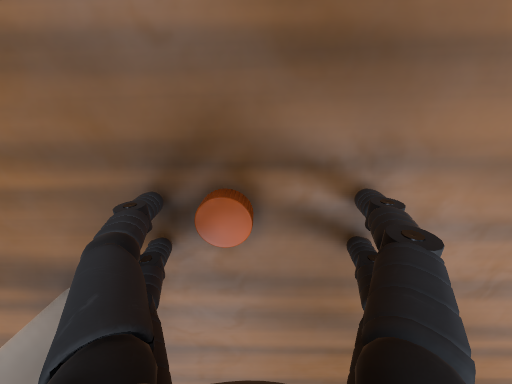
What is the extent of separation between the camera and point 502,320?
173 millimetres

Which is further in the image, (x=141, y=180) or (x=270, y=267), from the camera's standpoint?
(x=270, y=267)

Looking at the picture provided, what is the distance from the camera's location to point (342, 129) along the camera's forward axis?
0.114 m

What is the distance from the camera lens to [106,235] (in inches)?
2.94

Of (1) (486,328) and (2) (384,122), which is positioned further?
(1) (486,328)

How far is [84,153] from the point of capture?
12.2 cm

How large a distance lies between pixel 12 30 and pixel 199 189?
12.5cm

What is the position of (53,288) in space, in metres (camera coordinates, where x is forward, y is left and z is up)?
(0.166, 0.178, -0.085)

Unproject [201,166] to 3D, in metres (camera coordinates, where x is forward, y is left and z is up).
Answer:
(0.124, 0.036, 0.017)

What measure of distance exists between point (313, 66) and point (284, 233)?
4.24 inches

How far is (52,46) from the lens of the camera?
101 millimetres

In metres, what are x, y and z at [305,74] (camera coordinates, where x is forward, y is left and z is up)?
(0.104, -0.027, 0.065)

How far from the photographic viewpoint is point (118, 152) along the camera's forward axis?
0.121 m

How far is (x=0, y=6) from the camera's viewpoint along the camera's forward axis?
0.313ft

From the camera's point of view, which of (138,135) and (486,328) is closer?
(138,135)

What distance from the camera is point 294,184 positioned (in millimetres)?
128

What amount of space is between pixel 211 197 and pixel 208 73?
0.070 meters

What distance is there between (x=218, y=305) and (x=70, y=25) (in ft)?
0.696

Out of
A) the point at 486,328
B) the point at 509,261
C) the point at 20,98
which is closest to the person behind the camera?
the point at 20,98

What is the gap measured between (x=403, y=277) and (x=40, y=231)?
0.740 feet

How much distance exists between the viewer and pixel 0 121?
0.116m

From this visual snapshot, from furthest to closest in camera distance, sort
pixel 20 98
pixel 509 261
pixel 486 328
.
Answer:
pixel 486 328 > pixel 509 261 > pixel 20 98

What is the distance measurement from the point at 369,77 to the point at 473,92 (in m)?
0.060
